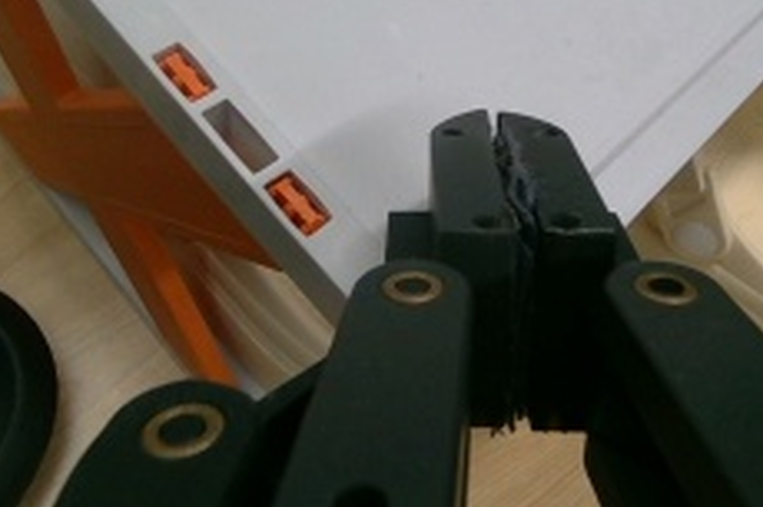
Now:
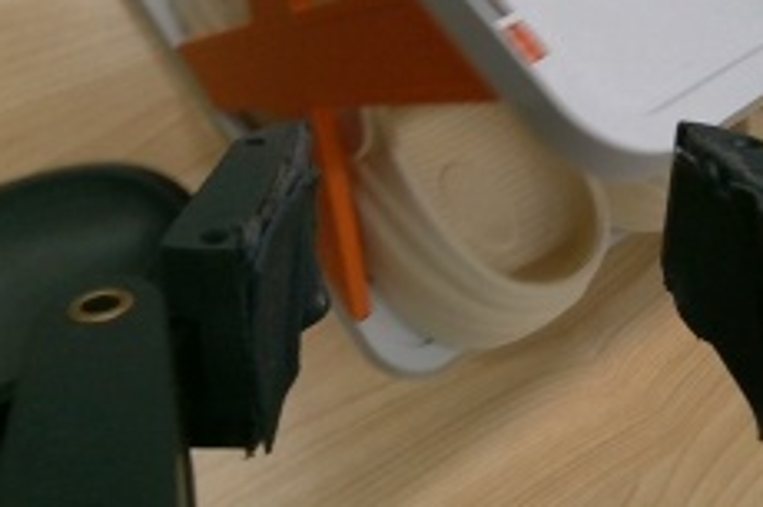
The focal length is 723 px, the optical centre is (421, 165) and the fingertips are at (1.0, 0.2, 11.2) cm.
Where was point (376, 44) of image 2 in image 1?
[149, 164]
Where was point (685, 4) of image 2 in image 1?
[534, 84]
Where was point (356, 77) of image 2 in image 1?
[150, 195]
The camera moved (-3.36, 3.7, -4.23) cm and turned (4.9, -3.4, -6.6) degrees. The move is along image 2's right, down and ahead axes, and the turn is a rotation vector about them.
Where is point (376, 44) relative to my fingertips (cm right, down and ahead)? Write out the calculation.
Same point in image 1: (149, 164)
Lens distortion: small
With the camera's turn undone = (149, 164) rotated by (-4.9, 3.4, 6.6) degrees = (195, 197)
Disparity in x = 195 - 376 = -181 px
Pixels from centre = 195 - 421 = -226 px
Depth = (focal length * move right - pixels from centre * move ahead) / disparity = (723 * (-3.36) - (-226) * (-4.23)) / (-181) = (-2429.28 - 955.98) / (-181) = -3385.26 / (-181) = 18.7 cm
Right of the camera = (x - centre x) * depth / focal length = (376 - 421) * 18.7 / 723 = -1.2 cm
Down from the camera = (y - centre y) * depth / focal length = (44 - 165) * 18.7 / 723 = -3.1 cm
Offset = (right, down, depth) - fingertips = (-1.2, -3.1, 18.7) - (1.0, 0.2, 11.2) = (-2.2, -3.3, 7.5) cm
Between the fingers? no
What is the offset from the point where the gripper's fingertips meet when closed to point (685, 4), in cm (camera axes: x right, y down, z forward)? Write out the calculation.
Same point in image 1: (534, 84)
Lens distortion: small
With the camera's turn undone = (534, 84) rotated by (-4.9, 3.4, 6.6) degrees = (583, 162)
Disparity in y = 162 - 4 = 158 px
Pixels from centre = 162 - 165 = -3 px
Depth = (focal length * move down - pixels from centre * move ahead) / disparity = (723 * 3.7 - (-3) * (-4.23)) / 158 = (2675.1 - 12.69) / 158 = 2662.41 / 158 = 16.9 cm
Right of the camera = (x - centre x) * depth / focal length = (685 - 421) * 16.9 / 723 = 6.2 cm
Down from the camera = (y - centre y) * depth / focal length = (4 - 165) * 16.9 / 723 = -3.8 cm
Offset = (right, down, depth) - fingertips = (6.2, -3.8, 16.9) - (1.0, 0.2, 11.2) = (5.2, -4.0, 5.7) cm
Between the fingers? no
